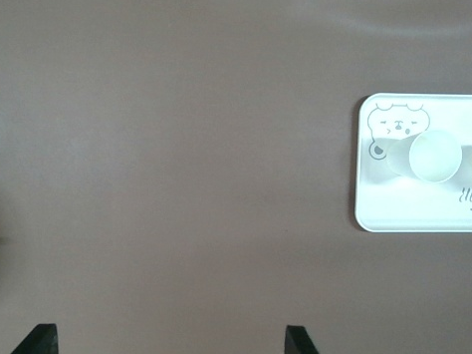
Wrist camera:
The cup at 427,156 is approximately 6.9 centimeters in width.
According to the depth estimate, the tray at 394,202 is 62.7 centimeters from the camera.
